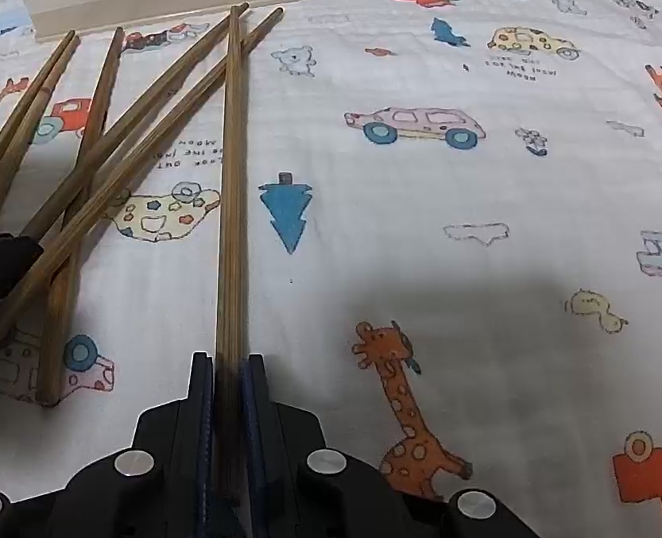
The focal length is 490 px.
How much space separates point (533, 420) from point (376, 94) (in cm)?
14.5

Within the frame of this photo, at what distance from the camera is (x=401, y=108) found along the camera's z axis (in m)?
0.196

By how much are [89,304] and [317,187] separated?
0.087 m

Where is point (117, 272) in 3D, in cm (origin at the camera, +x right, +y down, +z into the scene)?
(-6.9, 0.2, 14.9)

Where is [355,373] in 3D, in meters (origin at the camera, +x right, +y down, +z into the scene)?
(0.007, 0.028, 0.129)

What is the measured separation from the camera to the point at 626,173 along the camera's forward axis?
17.4 centimetres

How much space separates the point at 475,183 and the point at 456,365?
70 millimetres

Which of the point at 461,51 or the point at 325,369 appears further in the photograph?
the point at 461,51

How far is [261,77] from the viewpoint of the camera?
0.696ft

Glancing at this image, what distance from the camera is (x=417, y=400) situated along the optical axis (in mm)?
124

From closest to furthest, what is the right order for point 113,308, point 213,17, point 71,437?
1. point 71,437
2. point 113,308
3. point 213,17

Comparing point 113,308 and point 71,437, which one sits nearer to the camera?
point 71,437

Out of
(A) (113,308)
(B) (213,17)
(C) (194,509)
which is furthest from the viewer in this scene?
(B) (213,17)

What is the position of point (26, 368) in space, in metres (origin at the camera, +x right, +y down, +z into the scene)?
(-0.092, 0.032, 0.128)

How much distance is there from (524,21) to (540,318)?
201 mm

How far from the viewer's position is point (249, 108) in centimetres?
19.7

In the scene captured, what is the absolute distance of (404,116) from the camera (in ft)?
0.631

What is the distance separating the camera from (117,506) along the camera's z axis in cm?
6.4

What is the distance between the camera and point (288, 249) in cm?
15.3

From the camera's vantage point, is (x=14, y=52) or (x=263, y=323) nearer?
(x=263, y=323)

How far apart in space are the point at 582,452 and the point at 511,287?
5.5cm

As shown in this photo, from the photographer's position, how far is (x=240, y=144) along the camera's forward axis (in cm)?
18.0

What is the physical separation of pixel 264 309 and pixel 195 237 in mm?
37
